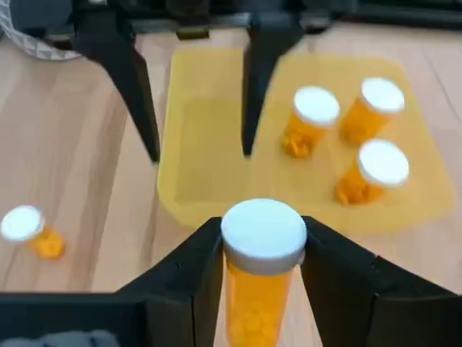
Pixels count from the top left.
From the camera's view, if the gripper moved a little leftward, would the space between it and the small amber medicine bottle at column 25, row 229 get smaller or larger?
Smaller.
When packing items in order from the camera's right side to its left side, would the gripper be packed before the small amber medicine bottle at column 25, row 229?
Yes.
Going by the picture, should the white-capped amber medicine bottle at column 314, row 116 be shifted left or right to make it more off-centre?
Right.
